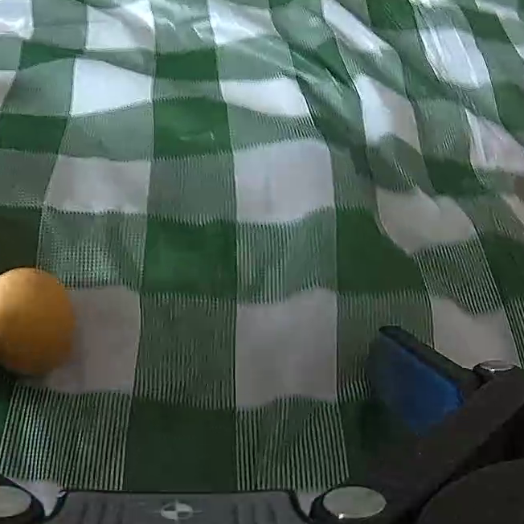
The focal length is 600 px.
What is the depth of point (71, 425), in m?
0.133
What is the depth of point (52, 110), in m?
0.221
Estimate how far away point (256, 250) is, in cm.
17.3
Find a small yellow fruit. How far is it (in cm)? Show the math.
Location: (26, 313)
Edge pixels: (10, 270), (43, 373)
Apparent span = sqrt((43 - 10)^2 + (373 - 270)^2) = 108 px
Real span: about 2.7 cm
Depth = focal length * real span / apparent span = 600 * 2.7 / 108 = 15.0 cm
